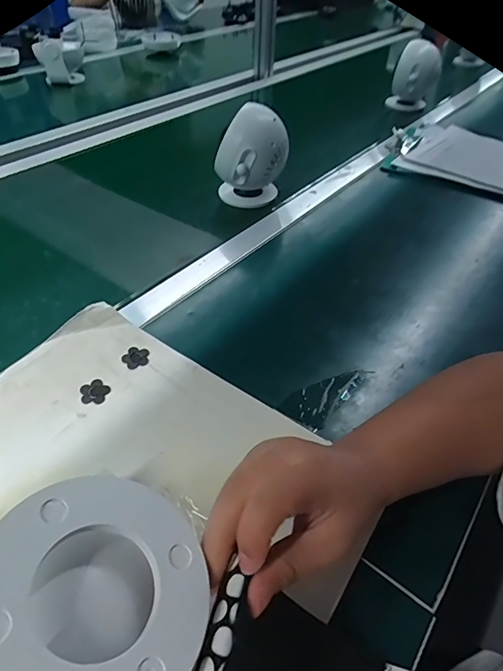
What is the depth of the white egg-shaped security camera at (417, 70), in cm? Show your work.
Endpoints: (427, 40), (403, 111)
True size ~ 18.1 cm
Size in the image = sqrt((427 - 403)**2 + (111 - 40)**2) = 75 px
Focal length ~ 430 px
Depth = focal length * true size / size in the image = 430 * 18.1 / 75 = 103.8 cm
